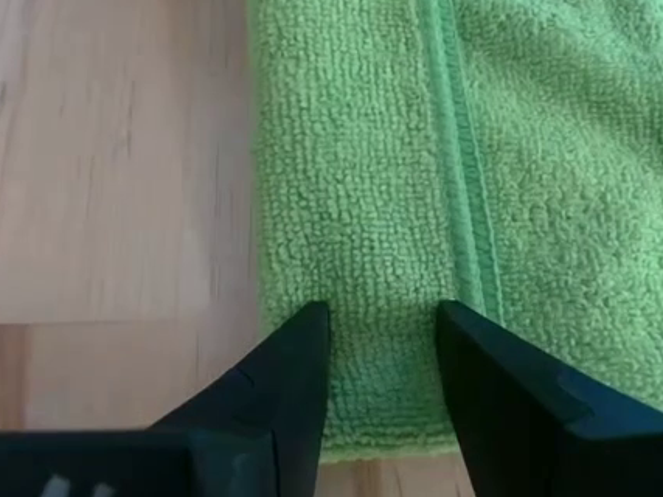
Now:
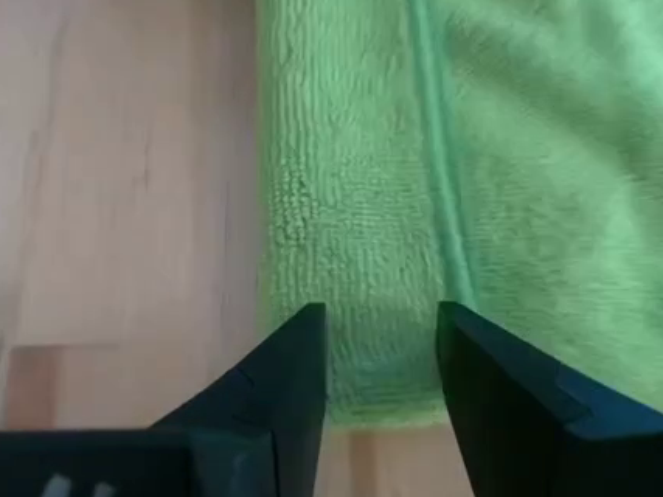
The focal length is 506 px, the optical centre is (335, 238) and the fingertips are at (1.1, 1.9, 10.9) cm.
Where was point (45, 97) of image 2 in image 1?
[15, 52]
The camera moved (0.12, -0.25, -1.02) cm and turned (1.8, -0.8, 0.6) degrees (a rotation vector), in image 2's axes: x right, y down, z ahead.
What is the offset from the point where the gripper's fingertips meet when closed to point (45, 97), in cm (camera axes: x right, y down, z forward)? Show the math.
In image 1: (15, 52)
Lens distortion: small
Corrected for the turn = (15, 52) rotated by (-1.8, 0.8, -0.6) degrees = (26, 75)
Parallax in y = 75 − 97 = -22 px
Pixels from centre = 75 − 238 = -163 px
Depth = (focal length × move down − pixels from centre × move ahead) / parallax = (506 × (-0.25) − (-163) × (-1.02)) / (-22) = (-126.5 − 166.26) / (-22) = -292.76 / (-22) = 13.3 cm
Right of the camera = (x − centre x) × depth / focal length = (45 − 335) × 13.3 / 506 = -7.6 cm
Down from the camera = (y − centre y) × depth / focal length = (97 − 238) × 13.3 / 506 = -3.7 cm
From the fingertips = (right, down, depth) − fingertips = (-7.6, -3.7, 13.3) − (1.1, 1.9, 10.9) = (-8.7, -5.6, 2.4) cm
Is that point where the fingertips would close? no
